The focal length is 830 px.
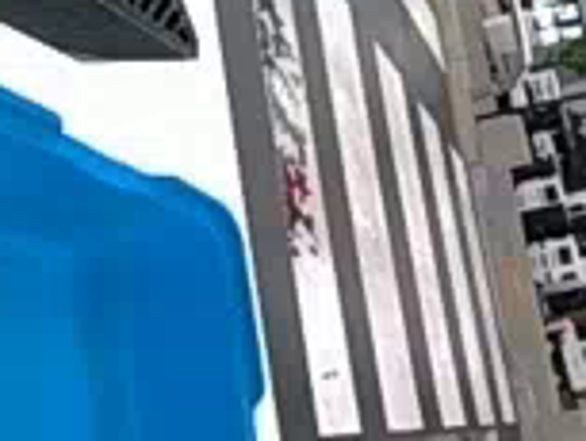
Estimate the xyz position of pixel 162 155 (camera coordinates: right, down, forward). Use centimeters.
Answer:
(-8.9, -4.6, 64.8)

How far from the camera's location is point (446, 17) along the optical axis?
24.041 feet

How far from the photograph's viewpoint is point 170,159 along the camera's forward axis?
0.658m

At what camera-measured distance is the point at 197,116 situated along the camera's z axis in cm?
71.8

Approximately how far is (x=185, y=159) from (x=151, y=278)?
16.8 cm

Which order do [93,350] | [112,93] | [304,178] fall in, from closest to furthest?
[93,350] → [112,93] → [304,178]

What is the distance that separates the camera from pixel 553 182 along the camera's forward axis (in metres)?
7.943

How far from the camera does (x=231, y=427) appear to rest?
499mm

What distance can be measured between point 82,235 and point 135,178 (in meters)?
0.057

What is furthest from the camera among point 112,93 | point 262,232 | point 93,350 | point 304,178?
point 304,178

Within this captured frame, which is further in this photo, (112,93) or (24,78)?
(112,93)

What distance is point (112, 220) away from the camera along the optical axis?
49.2 cm

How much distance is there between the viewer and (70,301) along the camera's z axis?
50.4 centimetres

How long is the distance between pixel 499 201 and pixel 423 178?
98.45 inches

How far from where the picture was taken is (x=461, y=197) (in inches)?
254.85

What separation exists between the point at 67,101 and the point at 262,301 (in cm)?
207.6

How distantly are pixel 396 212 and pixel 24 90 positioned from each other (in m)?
3.966

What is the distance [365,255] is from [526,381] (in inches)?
157.86

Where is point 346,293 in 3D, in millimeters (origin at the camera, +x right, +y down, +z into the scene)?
(220, 290, 3349)

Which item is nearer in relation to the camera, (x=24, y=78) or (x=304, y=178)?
(x=24, y=78)

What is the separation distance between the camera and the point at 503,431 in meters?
5.758

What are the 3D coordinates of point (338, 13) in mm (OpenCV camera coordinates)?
(248, -1030, 4300)
